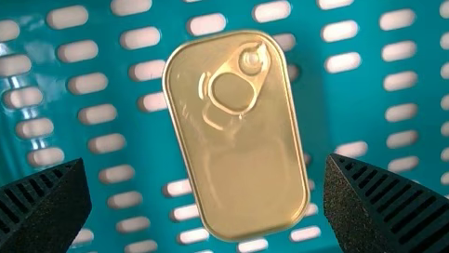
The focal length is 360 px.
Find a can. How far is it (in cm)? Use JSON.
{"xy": [240, 140], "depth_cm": 16.7}
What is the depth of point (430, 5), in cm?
20.1
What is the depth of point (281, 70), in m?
0.158
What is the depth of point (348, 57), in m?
0.207
